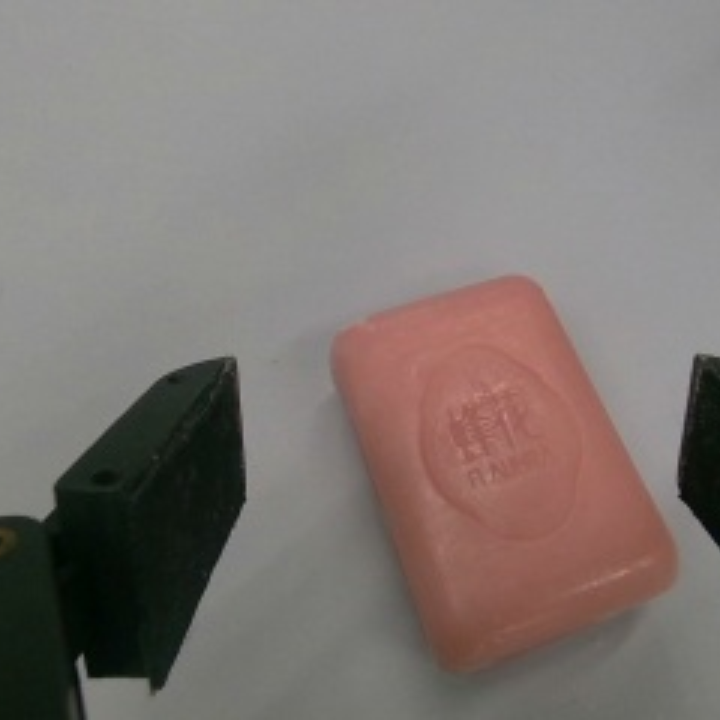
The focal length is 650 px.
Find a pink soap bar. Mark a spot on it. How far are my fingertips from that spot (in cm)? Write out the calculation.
Where the fingertips would meet: at (451, 403), depth ~ 11.4 cm
Pink soap bar: at (535, 547), depth ~ 12.5 cm
Ahead = object depth - fingertip depth = 12.5 - 11.4 = 1.1 cm
Right of the fingertips ~ 1.7 cm
Down from the fingertips ~ 2.8 cm
Distance = sqrt(ahead**2 + right**2 + down**2) = sqrt(1.1**2 + 1.7**2 + 2.8**2) = 3.5 cm
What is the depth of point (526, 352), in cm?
14.1
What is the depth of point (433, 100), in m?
0.211
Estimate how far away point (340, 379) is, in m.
0.144
